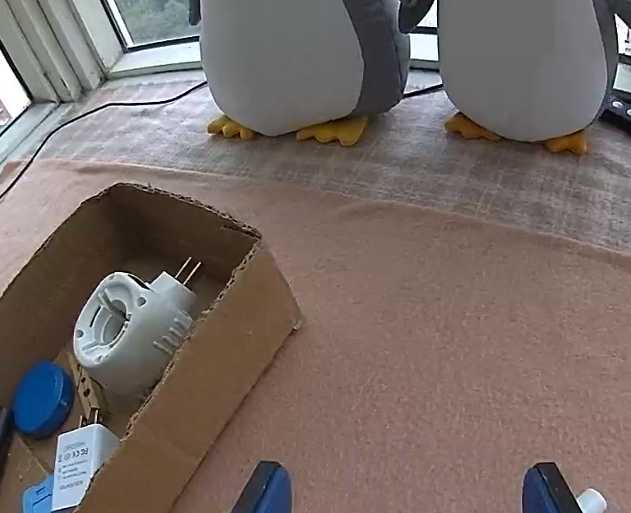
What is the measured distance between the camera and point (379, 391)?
24.4 centimetres

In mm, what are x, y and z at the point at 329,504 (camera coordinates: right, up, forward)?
(4, -112, 213)

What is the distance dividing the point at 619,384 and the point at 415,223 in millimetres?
157

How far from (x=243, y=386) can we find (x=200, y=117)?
13.05 inches

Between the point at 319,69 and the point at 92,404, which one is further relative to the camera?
the point at 319,69

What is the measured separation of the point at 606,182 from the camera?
300 mm

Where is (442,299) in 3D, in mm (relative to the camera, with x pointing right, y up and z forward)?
(69, -23, 270)

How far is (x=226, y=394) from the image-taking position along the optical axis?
9.55 inches

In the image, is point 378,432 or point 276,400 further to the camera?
point 276,400

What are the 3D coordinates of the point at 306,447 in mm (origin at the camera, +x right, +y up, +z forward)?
(-6, -92, 235)

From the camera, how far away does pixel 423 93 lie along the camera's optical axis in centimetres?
42.0

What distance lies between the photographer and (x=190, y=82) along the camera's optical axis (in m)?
0.565

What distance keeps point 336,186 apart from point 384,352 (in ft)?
0.471

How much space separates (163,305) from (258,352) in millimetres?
55

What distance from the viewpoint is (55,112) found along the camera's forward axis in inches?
26.03

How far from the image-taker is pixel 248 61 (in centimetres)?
37.6

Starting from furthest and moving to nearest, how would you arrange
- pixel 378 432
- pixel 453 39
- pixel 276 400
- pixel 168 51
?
pixel 168 51 → pixel 453 39 → pixel 276 400 → pixel 378 432

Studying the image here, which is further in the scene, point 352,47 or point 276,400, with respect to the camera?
point 352,47

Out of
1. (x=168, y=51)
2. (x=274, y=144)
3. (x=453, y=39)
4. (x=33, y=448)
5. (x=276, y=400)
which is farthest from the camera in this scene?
(x=168, y=51)

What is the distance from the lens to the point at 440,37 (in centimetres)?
32.6

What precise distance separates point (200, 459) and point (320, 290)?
11.8 cm

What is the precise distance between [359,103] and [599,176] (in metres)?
0.184

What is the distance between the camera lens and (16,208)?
0.510 meters
